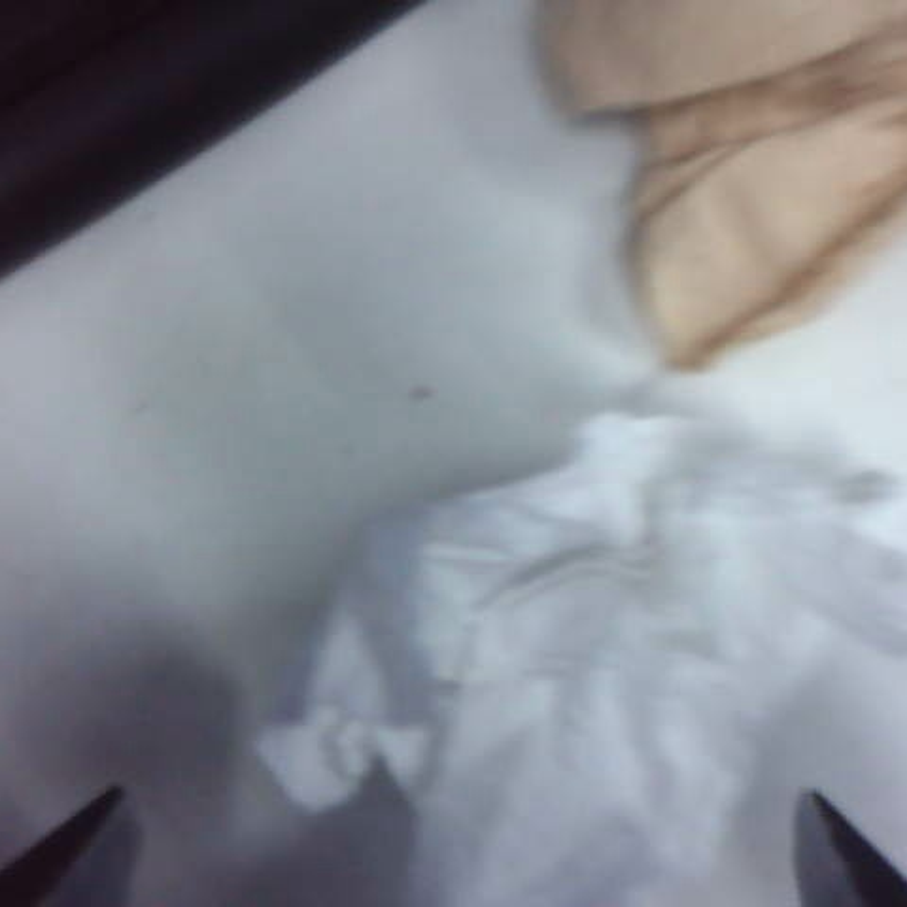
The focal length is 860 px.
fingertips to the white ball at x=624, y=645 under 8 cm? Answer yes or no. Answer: Yes
